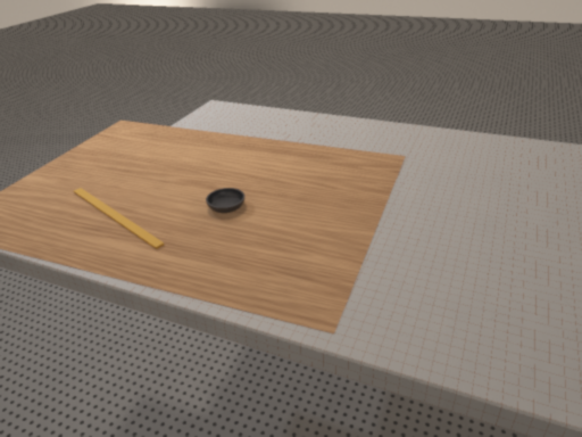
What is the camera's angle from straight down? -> 56 deg.
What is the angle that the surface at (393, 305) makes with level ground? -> 0 deg.
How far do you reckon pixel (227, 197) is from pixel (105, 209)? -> 178 millimeters.
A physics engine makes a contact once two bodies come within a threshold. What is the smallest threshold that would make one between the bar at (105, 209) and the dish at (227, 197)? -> 88 millimeters.
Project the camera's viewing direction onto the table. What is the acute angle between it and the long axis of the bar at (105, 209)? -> 46 deg.
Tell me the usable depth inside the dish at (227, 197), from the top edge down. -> 11 millimeters.
